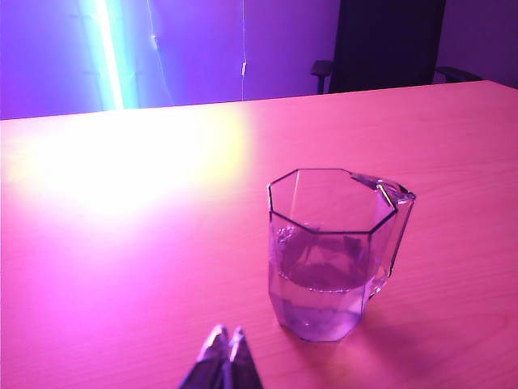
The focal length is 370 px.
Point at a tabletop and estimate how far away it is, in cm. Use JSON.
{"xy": [122, 203], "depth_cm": 41.1}
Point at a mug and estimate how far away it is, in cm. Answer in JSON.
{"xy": [329, 251], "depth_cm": 20.5}
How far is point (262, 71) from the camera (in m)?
1.880
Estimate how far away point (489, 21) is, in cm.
198.9
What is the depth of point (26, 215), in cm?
38.8
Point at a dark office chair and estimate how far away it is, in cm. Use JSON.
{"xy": [388, 40], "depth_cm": 165.5}
